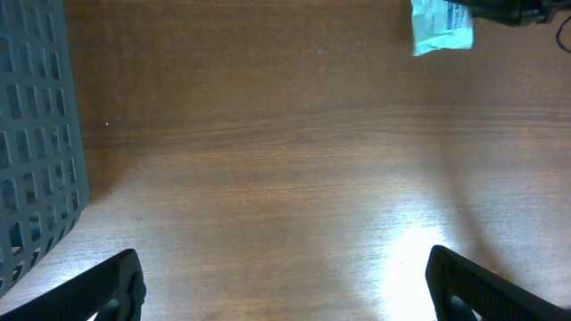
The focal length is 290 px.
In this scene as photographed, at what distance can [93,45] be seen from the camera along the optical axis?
1.124ft

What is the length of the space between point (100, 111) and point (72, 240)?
17.6cm

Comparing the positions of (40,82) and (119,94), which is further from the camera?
(119,94)

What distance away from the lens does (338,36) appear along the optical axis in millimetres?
366

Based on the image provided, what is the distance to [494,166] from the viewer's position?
416mm

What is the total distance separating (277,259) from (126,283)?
1.124 ft

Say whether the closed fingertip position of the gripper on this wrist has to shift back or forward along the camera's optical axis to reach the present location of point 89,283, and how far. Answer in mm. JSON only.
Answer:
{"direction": "back", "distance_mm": 24}

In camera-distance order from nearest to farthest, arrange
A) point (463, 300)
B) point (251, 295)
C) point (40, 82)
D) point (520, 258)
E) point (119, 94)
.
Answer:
point (463, 300)
point (40, 82)
point (119, 94)
point (251, 295)
point (520, 258)

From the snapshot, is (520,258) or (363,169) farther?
(520,258)

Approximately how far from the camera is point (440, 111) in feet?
1.295

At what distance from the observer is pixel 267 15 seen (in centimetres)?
35.4

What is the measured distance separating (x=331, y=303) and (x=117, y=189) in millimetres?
341

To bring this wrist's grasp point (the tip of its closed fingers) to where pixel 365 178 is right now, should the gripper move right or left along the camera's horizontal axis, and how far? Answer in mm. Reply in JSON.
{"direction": "right", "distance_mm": 109}

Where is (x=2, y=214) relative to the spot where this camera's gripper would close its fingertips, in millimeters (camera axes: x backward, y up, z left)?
(-120, -6, 213)

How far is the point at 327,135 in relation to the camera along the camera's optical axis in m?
0.387

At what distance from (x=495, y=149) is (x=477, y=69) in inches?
4.63

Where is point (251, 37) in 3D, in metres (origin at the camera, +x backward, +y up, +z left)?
(-0.357, 0.153, 0.044)

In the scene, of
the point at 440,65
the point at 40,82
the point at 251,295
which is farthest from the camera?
the point at 251,295

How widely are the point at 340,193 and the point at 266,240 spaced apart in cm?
12.2

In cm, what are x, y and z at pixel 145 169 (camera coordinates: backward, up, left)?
(-37.4, -1.1, 18.3)

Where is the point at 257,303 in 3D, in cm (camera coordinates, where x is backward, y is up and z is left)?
(-42.0, -20.7, 4.3)

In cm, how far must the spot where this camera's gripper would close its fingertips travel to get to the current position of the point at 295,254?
33.2

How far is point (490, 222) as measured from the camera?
16.97 inches

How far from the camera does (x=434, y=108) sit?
0.393 metres

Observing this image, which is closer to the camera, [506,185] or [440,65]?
[440,65]

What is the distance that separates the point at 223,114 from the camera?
0.370 meters

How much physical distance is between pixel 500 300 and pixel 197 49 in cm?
37.0
